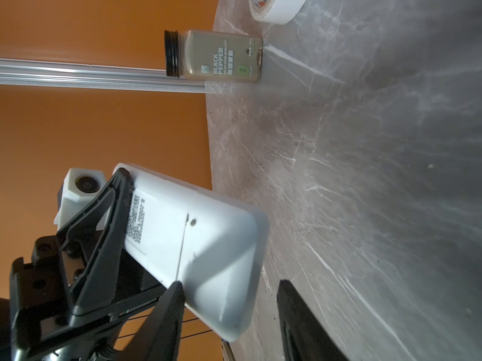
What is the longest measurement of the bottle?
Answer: Around 0.104 m
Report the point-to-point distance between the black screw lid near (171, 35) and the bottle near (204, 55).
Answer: Around 0.036 m
